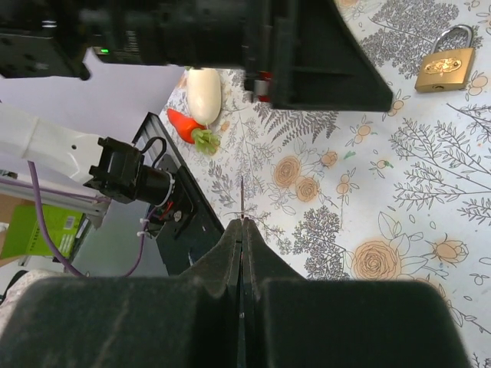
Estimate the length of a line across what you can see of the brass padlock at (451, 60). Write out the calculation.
Physical size ≈ 3.5 cm
Opposite edges: (429, 54), (471, 67)
Size in the image = √((471 - 429)² + (67 - 54)²) = 44 px
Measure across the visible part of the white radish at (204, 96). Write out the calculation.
Physical size ≈ 5.5 cm
Opposite edges: (187, 98), (221, 95)
Size in the image = √((221 - 187)² + (98 - 95)²) = 34 px
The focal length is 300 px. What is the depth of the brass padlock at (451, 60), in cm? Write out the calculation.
Depth = focal length · physical size / size in the image = 300 · 3.5 / 44 = 23.9 cm
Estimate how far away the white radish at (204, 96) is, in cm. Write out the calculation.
Depth = focal length · physical size / size in the image = 300 · 5.5 / 34 = 48.5 cm
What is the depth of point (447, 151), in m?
0.232
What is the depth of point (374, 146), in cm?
28.1
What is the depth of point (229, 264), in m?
0.089
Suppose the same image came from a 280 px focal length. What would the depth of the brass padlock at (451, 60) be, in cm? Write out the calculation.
Depth = focal length · physical size / size in the image = 280 · 3.5 / 44 = 22.3 cm
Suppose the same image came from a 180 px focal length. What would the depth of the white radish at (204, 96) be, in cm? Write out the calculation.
Depth = focal length · physical size / size in the image = 180 · 5.5 / 34 = 29.1 cm
